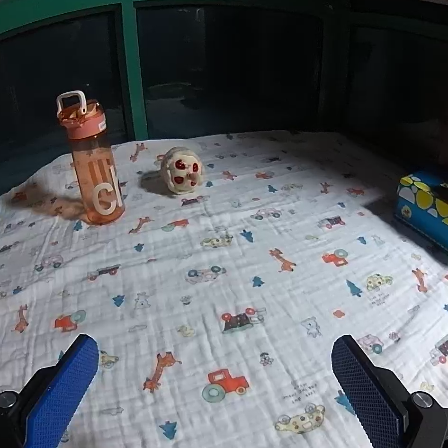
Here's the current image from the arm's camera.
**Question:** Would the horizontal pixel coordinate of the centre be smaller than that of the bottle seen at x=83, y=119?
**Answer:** no

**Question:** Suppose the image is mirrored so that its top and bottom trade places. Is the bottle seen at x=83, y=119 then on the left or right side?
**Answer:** left

